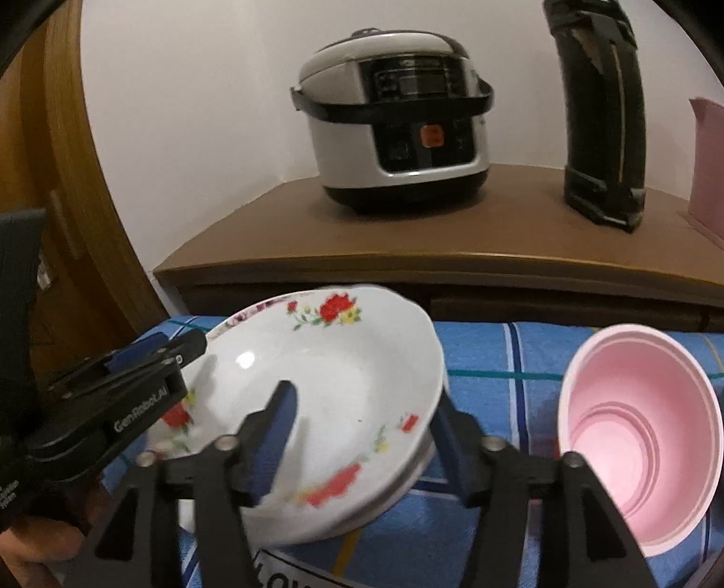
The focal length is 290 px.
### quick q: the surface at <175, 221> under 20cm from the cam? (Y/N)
N.

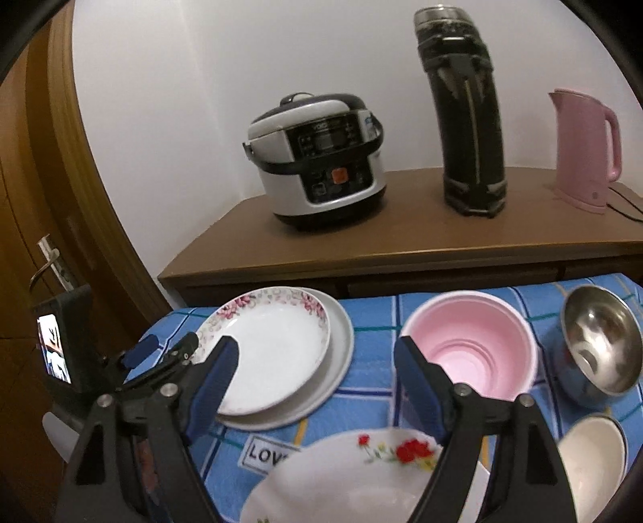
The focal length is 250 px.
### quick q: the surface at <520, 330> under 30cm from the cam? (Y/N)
Y.

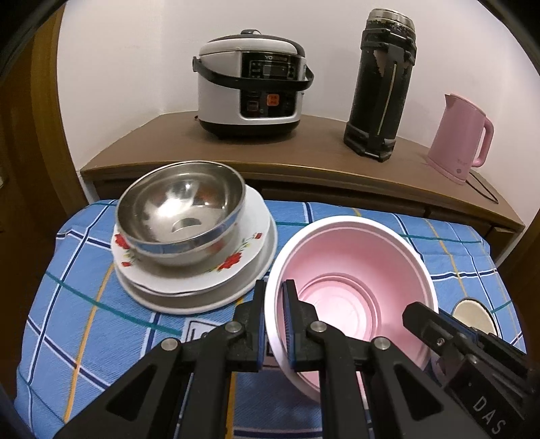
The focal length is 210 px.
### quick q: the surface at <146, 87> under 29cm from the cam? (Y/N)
N.

